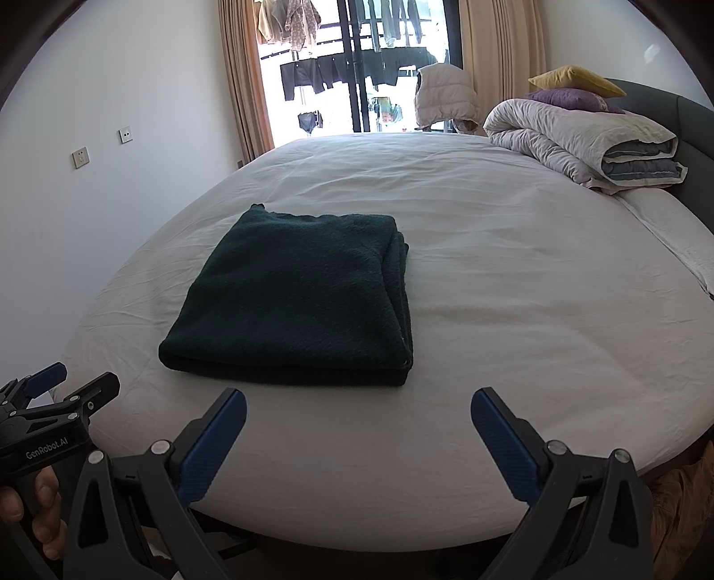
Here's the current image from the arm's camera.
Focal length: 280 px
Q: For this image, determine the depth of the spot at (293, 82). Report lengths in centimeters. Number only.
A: 254.3
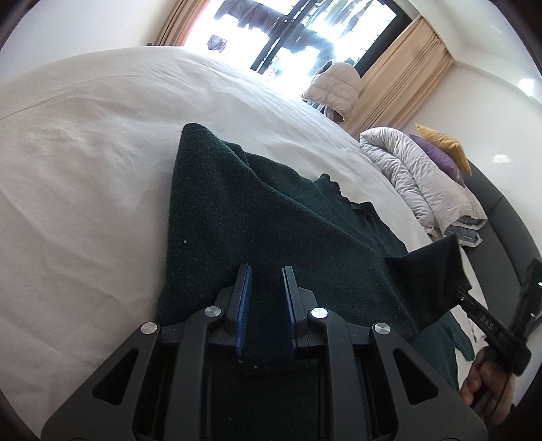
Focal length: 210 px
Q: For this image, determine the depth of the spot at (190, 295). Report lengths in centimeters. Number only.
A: 9.2
